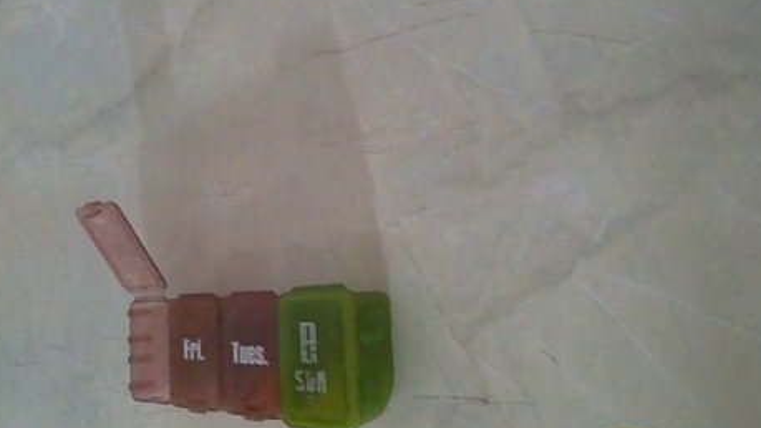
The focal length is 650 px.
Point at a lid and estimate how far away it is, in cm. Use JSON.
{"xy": [118, 246], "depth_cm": 23.6}
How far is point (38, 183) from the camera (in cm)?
35.2
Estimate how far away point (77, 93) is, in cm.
33.0
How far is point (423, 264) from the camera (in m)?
0.194
